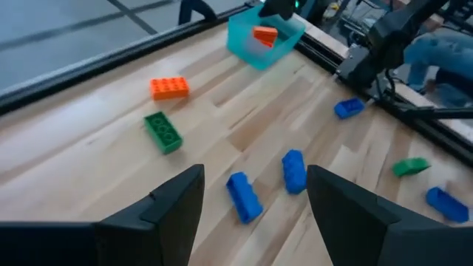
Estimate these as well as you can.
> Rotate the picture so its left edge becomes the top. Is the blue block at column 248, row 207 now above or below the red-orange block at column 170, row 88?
below
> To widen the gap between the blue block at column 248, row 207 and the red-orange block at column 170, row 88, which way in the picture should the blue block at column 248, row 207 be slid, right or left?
right
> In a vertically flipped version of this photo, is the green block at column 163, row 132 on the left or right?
left
